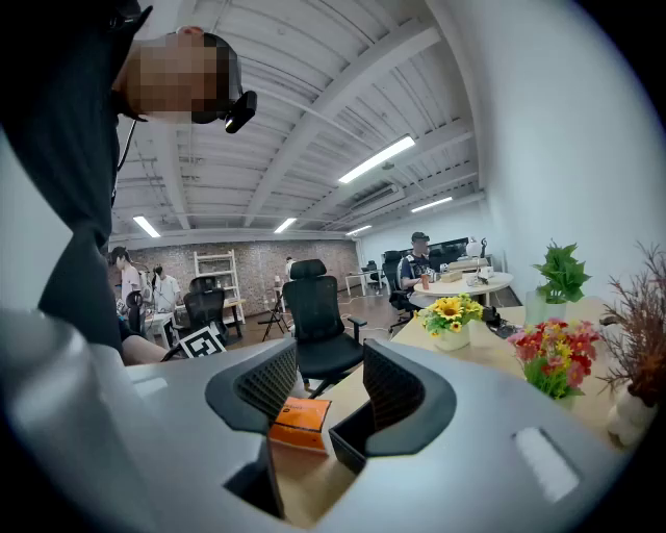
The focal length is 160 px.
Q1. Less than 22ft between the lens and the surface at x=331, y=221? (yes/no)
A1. yes

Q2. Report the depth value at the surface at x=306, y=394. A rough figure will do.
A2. 4ft

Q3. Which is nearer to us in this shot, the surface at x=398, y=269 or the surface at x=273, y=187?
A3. the surface at x=398, y=269

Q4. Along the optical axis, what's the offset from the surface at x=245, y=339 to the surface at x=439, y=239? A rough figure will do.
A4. 7ft

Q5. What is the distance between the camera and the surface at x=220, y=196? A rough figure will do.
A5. 10ft

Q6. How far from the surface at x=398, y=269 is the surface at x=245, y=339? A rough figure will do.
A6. 10ft

